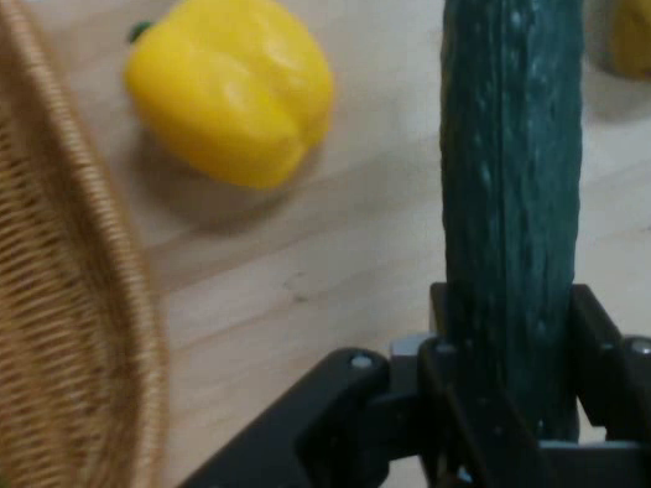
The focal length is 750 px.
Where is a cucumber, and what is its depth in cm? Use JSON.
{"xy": [513, 41], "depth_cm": 15.3}
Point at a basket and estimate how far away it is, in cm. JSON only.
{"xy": [78, 348], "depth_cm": 32.9}
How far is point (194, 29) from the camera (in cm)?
28.2
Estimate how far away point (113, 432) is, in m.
0.319
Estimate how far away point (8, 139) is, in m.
0.351
